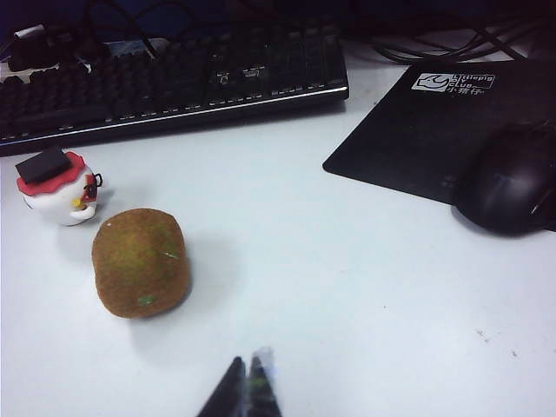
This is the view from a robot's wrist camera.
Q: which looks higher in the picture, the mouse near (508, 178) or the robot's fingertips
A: The mouse near (508, 178) is higher in the picture.
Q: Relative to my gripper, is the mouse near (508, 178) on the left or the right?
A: Pretty sure it's right.
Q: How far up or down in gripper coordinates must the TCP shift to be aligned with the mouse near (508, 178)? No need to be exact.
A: Shift 3 cm down.
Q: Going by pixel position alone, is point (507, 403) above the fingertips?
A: No.
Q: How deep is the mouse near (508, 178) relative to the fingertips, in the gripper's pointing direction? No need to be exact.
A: Something like 16 cm.
